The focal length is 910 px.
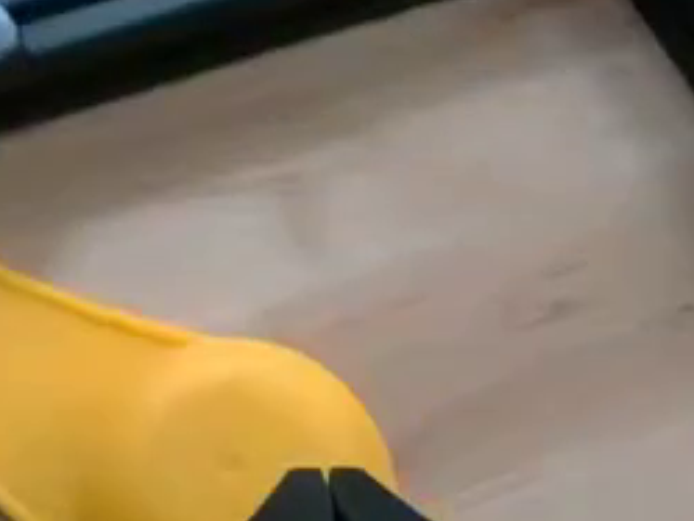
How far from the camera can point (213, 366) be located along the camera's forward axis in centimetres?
14.8

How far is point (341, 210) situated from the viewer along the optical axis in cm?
18.0

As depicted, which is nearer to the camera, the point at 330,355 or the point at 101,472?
the point at 101,472

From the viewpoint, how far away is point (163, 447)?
0.458 ft

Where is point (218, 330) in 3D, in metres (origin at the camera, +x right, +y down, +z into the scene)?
(-0.024, 0.013, 0.165)

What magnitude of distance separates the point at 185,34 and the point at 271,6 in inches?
0.73

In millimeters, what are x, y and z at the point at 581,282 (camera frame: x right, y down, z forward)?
(43, 5, 178)

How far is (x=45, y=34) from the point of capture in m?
0.167

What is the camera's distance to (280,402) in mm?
144

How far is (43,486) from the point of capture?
0.144 meters

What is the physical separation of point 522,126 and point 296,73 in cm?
4.8

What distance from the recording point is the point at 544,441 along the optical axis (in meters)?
0.162

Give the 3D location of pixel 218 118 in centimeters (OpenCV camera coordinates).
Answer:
(-2.7, -2.9, 18.7)

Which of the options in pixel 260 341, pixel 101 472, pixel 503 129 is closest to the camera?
pixel 101 472

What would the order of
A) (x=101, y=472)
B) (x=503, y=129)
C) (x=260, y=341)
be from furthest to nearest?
1. (x=503, y=129)
2. (x=260, y=341)
3. (x=101, y=472)

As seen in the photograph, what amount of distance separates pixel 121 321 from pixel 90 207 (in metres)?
0.028

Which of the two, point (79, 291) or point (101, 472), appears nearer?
point (101, 472)

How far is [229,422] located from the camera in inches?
5.58

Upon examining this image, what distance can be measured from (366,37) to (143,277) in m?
0.073

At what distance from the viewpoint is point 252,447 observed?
0.140 m

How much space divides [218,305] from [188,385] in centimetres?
2.5

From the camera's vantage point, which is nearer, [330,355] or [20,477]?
[20,477]

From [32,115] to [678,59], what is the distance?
0.441 feet
